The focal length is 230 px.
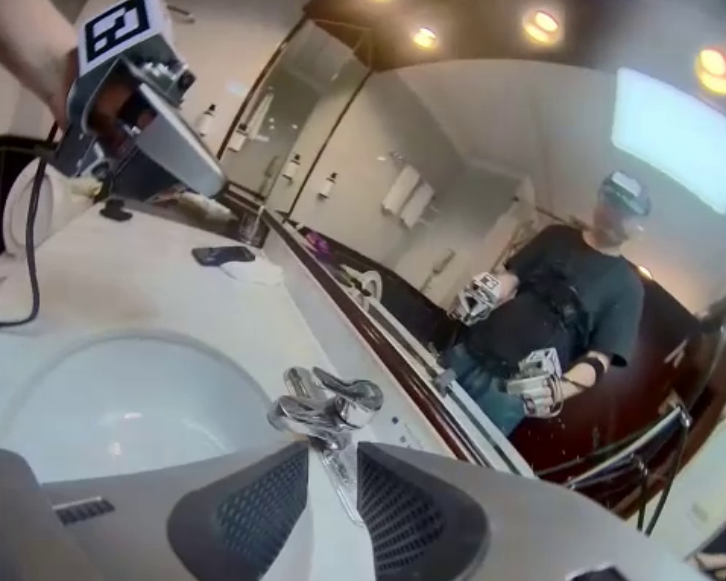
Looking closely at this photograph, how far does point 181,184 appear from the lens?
0.431 ft

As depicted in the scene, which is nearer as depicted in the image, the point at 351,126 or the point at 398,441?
the point at 398,441

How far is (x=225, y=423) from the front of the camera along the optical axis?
8.41 inches

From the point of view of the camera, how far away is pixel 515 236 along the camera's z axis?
1.938 metres

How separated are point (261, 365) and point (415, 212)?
69.34 inches

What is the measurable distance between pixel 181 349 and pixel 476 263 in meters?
1.965

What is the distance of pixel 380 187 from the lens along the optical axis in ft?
5.343

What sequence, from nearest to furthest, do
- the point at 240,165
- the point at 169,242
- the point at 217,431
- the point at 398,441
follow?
the point at 217,431 → the point at 398,441 → the point at 169,242 → the point at 240,165

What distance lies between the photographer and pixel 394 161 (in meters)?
1.577

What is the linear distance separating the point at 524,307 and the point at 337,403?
789mm

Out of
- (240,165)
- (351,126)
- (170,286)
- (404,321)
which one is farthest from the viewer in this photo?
(404,321)

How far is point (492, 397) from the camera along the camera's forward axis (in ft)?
2.396

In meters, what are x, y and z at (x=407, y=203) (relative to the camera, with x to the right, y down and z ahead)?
(0.349, -0.675, 1.755)

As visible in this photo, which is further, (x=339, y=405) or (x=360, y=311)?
(x=360, y=311)

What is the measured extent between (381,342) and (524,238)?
85.11 inches

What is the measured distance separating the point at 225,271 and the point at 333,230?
3.864 feet

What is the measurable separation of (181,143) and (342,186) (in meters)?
1.492

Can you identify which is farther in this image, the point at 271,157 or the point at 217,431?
the point at 271,157

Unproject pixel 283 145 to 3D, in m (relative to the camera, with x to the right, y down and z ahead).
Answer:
(-0.445, -0.872, 1.222)

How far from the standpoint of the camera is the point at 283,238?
2.438 feet

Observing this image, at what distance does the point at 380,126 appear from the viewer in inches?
55.18

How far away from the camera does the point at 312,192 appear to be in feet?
4.612

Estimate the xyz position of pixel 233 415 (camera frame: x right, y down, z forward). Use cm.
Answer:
(-15.8, 15.2, 22.8)
